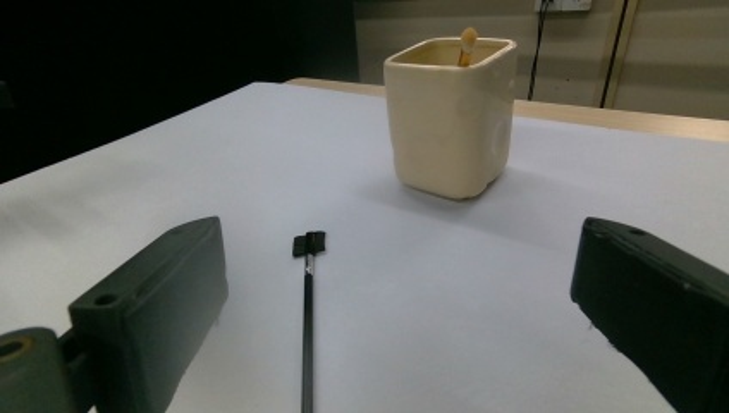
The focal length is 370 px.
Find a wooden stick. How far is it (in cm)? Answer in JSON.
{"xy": [466, 45], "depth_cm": 22.9}
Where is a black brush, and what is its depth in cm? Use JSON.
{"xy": [306, 317], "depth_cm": 23.0}
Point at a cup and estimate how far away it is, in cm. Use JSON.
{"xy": [449, 117], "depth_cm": 26.4}
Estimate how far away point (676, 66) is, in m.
1.158
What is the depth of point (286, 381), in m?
0.199
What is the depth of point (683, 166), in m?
0.309
